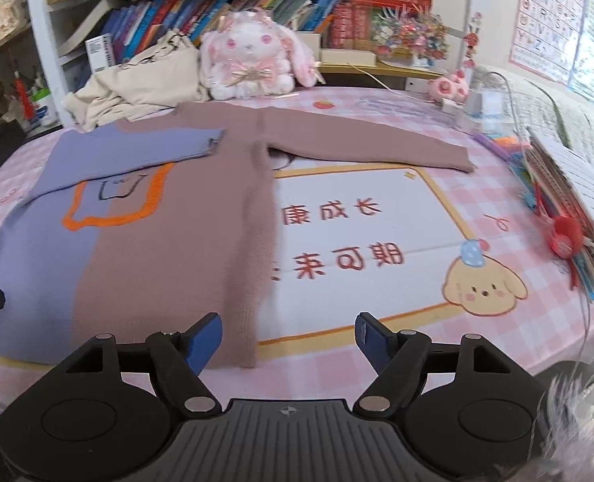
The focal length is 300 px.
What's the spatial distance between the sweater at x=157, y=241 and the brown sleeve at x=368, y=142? 298 mm
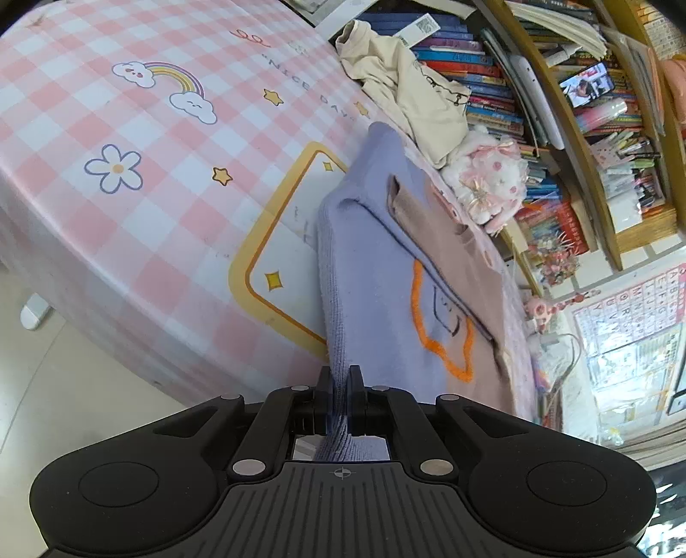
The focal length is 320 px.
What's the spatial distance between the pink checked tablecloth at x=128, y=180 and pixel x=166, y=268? 61 mm
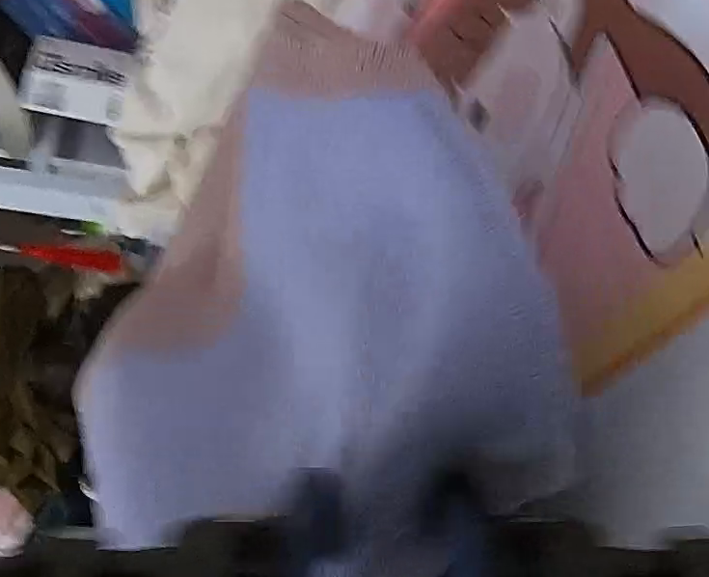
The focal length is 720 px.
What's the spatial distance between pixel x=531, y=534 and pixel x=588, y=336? 113 mm
